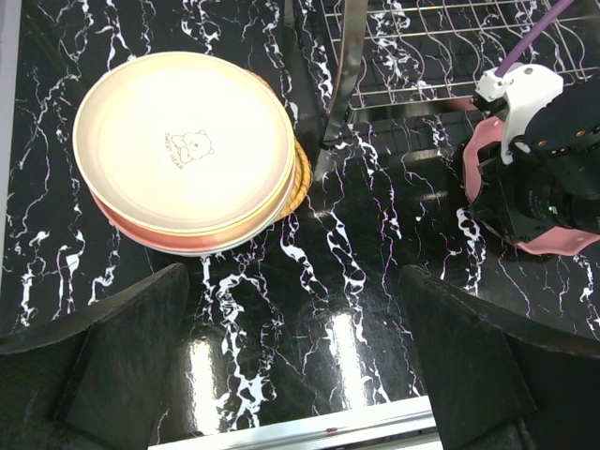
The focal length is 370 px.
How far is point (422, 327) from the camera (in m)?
0.128
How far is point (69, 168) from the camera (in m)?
0.428
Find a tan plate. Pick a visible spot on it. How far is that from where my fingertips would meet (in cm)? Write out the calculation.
Where the fingertips would meet: pixel (296, 276), depth ~ 14.9 cm
Tan plate: pixel (184, 141), depth ~ 36.2 cm
Ahead = object depth - fingertip depth = 36.2 - 14.9 = 21.3 cm
Right of the fingertips ~ -11.4 cm
Down from the fingertips ~ -10.6 cm
Total distance = sqrt(ahead**2 + right**2 + down**2) = sqrt(21.3**2 + (-11.4)**2 + (-10.6)**2) = 26.4 cm
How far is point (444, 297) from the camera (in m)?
0.109
